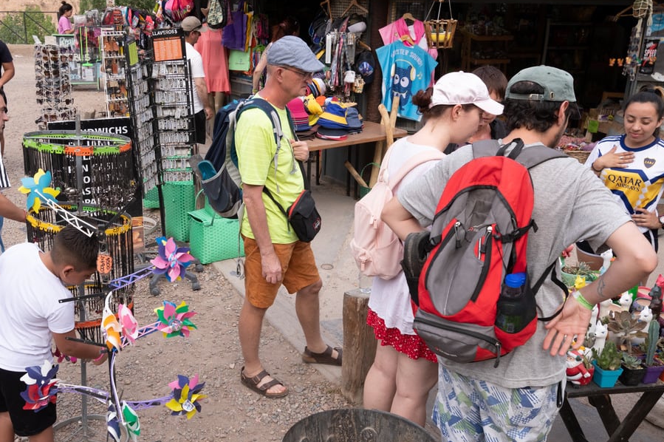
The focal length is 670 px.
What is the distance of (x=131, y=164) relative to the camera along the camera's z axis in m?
5.18

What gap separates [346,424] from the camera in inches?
99.5

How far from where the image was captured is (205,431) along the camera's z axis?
3.61 metres

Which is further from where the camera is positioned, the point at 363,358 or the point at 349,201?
the point at 349,201

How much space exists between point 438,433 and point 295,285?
1.13m

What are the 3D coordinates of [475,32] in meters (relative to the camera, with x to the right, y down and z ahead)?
(1.80, -2.37, 8.67)

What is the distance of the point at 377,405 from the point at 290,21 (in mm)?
7291

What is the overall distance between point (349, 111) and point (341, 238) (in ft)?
4.67

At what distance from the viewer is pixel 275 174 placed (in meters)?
3.56

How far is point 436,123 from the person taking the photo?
9.27 feet

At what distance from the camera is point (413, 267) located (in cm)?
224

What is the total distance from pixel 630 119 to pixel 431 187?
82.6 inches

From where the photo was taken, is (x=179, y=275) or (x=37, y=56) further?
(x=37, y=56)

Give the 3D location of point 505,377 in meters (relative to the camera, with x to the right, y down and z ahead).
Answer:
(0.56, 0.50, 2.20)

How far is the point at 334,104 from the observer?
23.6ft

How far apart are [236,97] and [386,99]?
316cm

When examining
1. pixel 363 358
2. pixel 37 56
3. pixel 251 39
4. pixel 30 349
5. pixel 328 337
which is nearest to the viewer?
pixel 30 349

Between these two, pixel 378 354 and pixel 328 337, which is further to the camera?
pixel 328 337

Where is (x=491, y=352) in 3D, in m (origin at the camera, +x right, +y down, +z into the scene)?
(0.48, 0.40, 2.06)

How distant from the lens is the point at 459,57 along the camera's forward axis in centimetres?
902

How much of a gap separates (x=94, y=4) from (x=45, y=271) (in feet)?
76.0

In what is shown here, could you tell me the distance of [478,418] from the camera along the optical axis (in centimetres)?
238

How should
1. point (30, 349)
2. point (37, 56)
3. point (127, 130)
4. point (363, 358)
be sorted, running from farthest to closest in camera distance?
point (37, 56) > point (127, 130) > point (363, 358) > point (30, 349)
